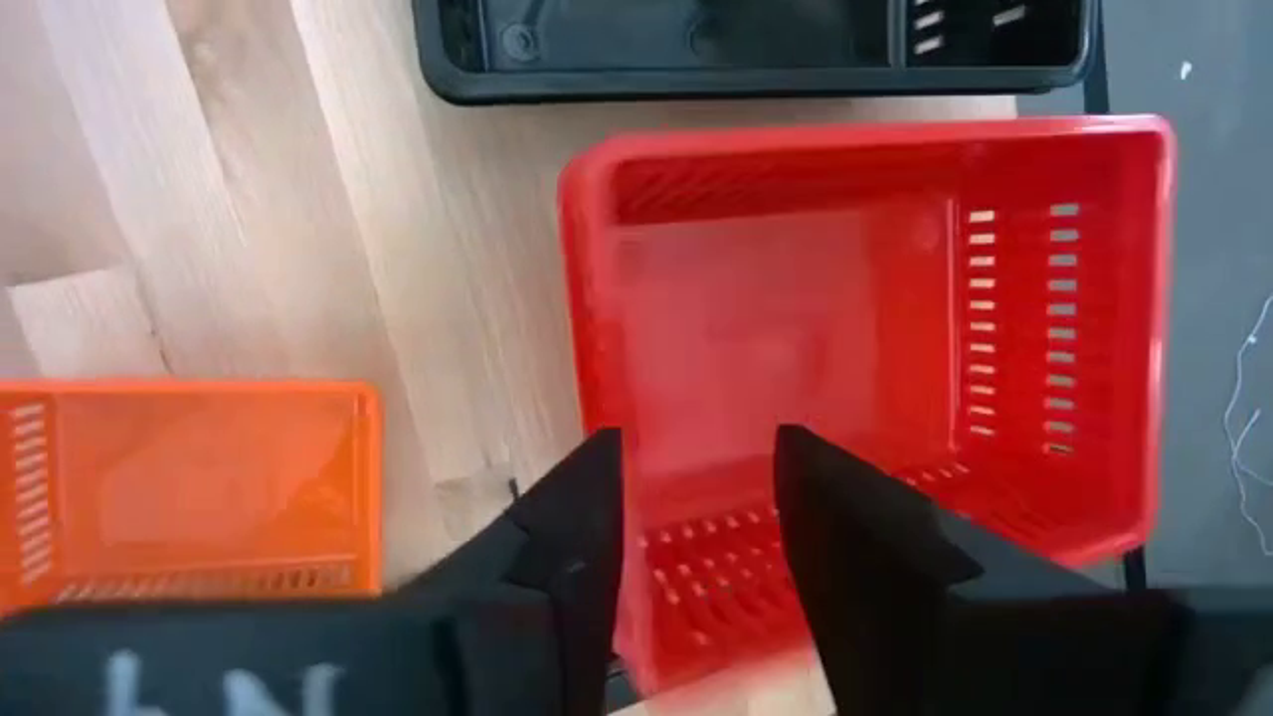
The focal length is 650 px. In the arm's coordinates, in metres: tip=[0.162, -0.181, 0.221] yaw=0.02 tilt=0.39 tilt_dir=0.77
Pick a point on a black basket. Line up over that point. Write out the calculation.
Black basket: pixel (510, 50)
Going straight down, the gripper lands at: (519, 353)
Error right in the image ~ -0.007 m
Error up in the image ~ 0.142 m
Image right, in the arm's axes = (cos(yaw), sin(yaw)) = (cos(0.02), sin(0.02)) = (1.000, 0.020)
Image up, in the arm's axes = (-sin(yaw), cos(yaw)) = (-0.020, 1.000)
Move = error right * image right + error up * image up = -0.007 * (1.000, 0.020) + 0.142 * (-0.020, 1.000) = (-0.010, 0.142) m
Goal = tip + move = (0.162, -0.181) + (-0.010, 0.142) = (0.152, -0.039) m
Length of the move = sqrt((-0.010)**2 + 0.142**2) = 0.142 m
Already lined up (within 0.02 m)? 0.142 >= 0.02, so no
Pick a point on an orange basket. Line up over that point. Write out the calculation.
Orange basket: pixel (191, 488)
Going straight down, the gripper lands at: (519, 353)
Error right in the image ~ -0.155 m
Error up in the image ~ -0.061 m
Image right, in the arm's axes = (cos(yaw), sin(yaw)) = (cos(0.02), sin(0.02)) = (1.000, 0.020)
Image up, in the arm's axes = (-sin(yaw), cos(yaw)) = (-0.020, 1.000)
Move = error right * image right + error up * image up = -0.155 * (1.000, 0.020) + (-0.061) * (-0.020, 1.000) = (-0.154, -0.064) m
Goal = tip + move = (0.162, -0.181) + (-0.154, -0.064) = (0.008, -0.245) m
Length of the move = sqrt((-0.154)**2 + (-0.064)**2) = 0.167 m
Already lined up (within 0.02 m)? 0.167 >= 0.02, so no
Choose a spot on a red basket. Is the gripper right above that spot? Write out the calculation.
Red basket: pixel (886, 285)
Going straight down, the gripper lands at: (519, 353)
Error right in the image ~ 0.168 m
Error up in the image ~ 0.036 m
Image right, in the arm's axes = (cos(yaw), sin(yaw)) = (cos(0.02), sin(0.02)) = (1.000, 0.020)
Image up, in the arm's axes = (-sin(yaw), cos(yaw)) = (-0.020, 1.000)
Move = error right * image right + error up * image up = 0.168 * (1.000, 0.020) + 0.036 * (-0.020, 1.000) = (0.167, 0.039) m
Goal = tip + move = (0.162, -0.181) + (0.167, 0.039) = (0.329, -0.142) m
Length of the move = sqrt(0.167**2 + 0.039**2) = 0.171 m
Lined up (within 0.02 m)? 0.171 >= 0.02, so no
